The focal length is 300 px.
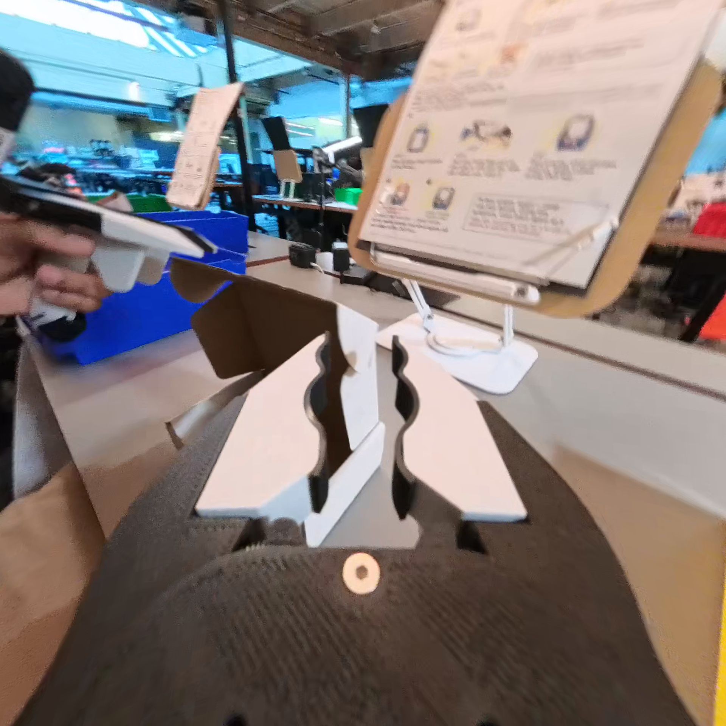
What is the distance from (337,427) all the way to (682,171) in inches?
14.44

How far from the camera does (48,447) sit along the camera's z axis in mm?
642

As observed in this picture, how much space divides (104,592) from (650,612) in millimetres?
300

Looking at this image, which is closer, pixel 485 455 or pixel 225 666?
pixel 225 666

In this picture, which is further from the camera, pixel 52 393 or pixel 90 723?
pixel 52 393

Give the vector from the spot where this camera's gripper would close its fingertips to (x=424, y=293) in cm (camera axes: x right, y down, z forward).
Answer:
(14.4, -14.7, 55.7)

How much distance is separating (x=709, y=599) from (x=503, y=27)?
0.566 meters

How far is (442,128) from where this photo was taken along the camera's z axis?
37.1 cm

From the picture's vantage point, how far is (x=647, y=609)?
0.199m

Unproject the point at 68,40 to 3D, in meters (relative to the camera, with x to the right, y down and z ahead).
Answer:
(-4.188, -4.581, 4.328)

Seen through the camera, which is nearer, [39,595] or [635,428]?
[39,595]

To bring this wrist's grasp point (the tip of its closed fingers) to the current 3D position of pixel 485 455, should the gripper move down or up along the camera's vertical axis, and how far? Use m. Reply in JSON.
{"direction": "down", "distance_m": 0.037}

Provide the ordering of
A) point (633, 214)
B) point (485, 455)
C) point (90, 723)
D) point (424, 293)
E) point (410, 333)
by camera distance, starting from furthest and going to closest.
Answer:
point (424, 293) → point (410, 333) → point (633, 214) → point (485, 455) → point (90, 723)

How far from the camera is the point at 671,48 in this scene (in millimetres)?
259

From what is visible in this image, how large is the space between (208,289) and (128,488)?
0.186 metres

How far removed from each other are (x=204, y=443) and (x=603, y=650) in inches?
3.32

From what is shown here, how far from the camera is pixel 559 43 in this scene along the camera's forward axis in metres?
0.312

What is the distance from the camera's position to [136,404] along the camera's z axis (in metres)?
0.354

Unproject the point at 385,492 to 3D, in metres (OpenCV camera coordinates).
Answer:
(0.020, 0.114, 0.267)

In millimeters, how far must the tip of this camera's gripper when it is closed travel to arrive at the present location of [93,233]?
235

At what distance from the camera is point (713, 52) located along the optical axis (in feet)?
3.787

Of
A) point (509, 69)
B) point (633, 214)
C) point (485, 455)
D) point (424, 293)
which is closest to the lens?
point (485, 455)

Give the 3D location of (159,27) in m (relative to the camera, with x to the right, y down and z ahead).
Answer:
(-3.039, -5.005, 4.537)

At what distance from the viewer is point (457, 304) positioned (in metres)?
0.655

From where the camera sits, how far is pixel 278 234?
347.3 cm

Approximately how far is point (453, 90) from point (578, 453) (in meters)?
0.441

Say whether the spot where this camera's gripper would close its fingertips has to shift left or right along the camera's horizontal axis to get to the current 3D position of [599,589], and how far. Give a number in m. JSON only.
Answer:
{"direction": "right", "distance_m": 0.040}
